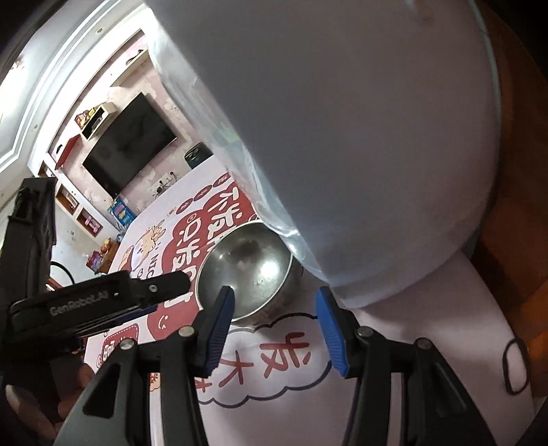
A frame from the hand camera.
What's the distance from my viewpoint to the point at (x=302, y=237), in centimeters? 9.9 centimeters
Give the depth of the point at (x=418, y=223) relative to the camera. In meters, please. 0.100 meters
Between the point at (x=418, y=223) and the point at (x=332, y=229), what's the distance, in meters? 0.056 meters
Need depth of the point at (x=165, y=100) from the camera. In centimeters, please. 147.7 centimeters
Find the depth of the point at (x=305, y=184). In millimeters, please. 78 millimeters
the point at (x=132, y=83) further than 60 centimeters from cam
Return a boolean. True
